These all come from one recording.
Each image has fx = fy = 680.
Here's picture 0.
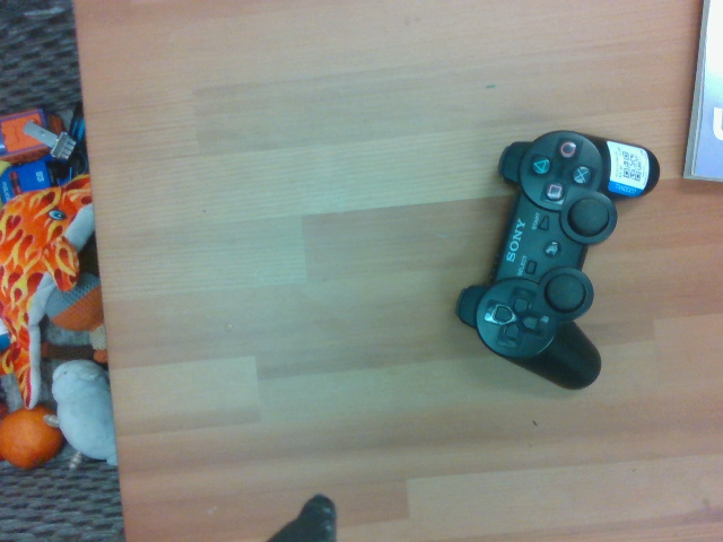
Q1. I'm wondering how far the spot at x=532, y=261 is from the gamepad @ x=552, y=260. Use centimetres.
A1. 1.1 cm

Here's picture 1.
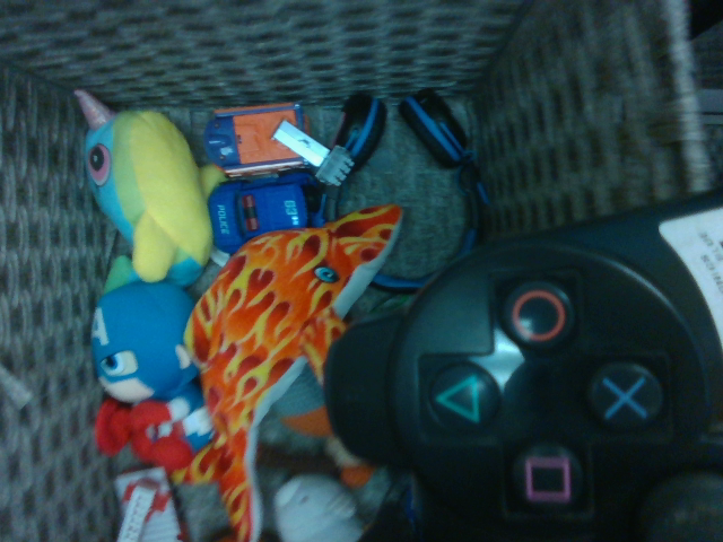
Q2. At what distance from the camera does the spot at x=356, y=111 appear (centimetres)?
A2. 32.1 cm

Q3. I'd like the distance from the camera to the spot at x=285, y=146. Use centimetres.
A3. 32.1 cm

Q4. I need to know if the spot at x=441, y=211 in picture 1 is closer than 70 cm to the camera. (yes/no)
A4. yes

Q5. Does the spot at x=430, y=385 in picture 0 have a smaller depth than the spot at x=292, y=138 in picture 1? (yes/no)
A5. no

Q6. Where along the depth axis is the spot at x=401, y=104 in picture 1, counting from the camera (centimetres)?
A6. 32.8 cm

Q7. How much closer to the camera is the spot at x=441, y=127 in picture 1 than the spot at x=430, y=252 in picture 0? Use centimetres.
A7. 9.8 cm

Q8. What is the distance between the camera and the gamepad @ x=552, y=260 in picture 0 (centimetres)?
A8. 37.6 cm

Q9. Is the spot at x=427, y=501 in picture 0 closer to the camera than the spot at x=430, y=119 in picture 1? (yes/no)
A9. no

